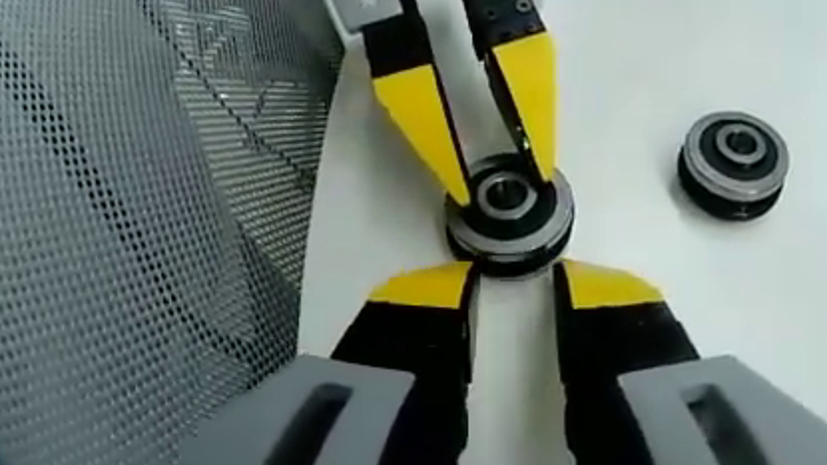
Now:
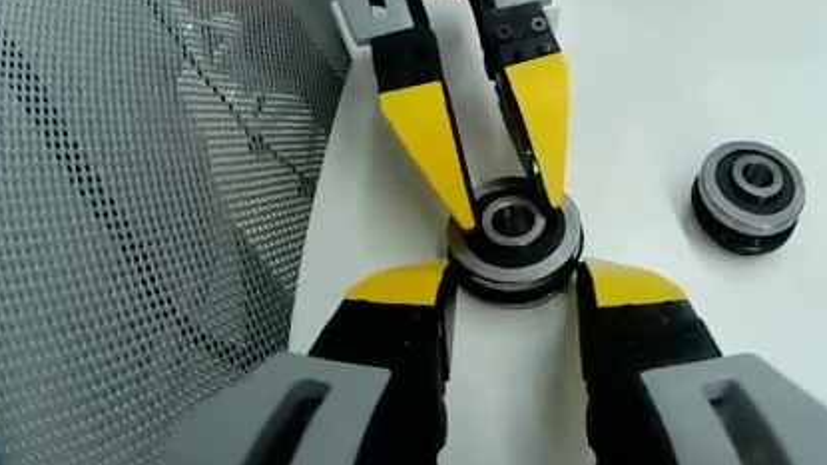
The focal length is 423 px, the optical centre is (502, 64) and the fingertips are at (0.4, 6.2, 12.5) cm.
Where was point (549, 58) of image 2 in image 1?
[534, 38]
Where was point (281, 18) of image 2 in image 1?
[273, 13]
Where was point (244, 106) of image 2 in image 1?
[239, 103]
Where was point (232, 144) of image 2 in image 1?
[230, 140]
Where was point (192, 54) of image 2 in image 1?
[187, 54]
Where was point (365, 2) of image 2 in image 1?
out of view
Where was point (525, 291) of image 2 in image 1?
[519, 262]
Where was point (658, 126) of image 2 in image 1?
[644, 99]
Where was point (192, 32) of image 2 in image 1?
[185, 32]
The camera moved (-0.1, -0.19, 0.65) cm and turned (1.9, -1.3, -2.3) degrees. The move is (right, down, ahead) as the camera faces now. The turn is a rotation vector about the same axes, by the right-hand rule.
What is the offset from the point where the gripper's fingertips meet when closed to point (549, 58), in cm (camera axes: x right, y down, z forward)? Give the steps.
In image 1: (534, 38)
Lens distortion: small
Without the rotation = (534, 38) rotated by (-1.9, 1.3, 2.3) degrees = (544, 54)
Disparity in x = 544 - 549 = -5 px, too small to triangulate
Estimated depth ~ 13.5 cm
Right of the camera = (x - centre x) * depth / focal length = (549 - 502) * 13.5 / 423 = 1.5 cm
Down from the camera = (y - centre y) * depth / focal length = (58 - 64) * 13.5 / 423 = -0.2 cm
From the fingertips = (right, down, depth) - fingertips = (1.5, -0.2, 13.5) - (0.4, 6.2, 12.5) = (1.1, -6.4, 1.0) cm
Between the fingers? no
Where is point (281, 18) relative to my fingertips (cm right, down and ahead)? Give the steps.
In image 1: (273, 13)
Lens distortion: too large to triangulate
Estimated depth ~ 21.8 cm
Right of the camera ~ -12.6 cm
Down from the camera ~ -2.6 cm
From the fingertips = (right, down, depth) - fingertips = (-12.6, -2.6, 21.8) - (0.4, 6.2, 12.5) = (-13.0, -8.8, 9.3) cm
Between the fingers? no
